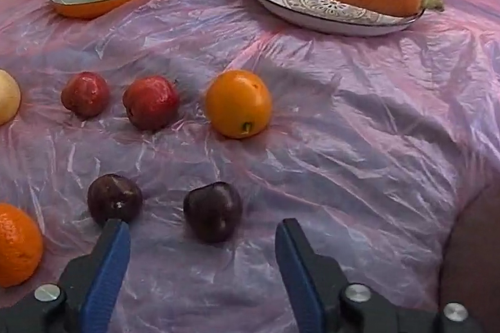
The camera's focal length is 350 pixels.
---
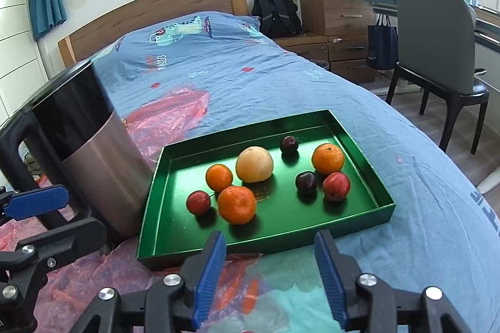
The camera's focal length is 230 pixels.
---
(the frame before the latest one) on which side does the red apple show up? left
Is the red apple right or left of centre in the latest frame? right
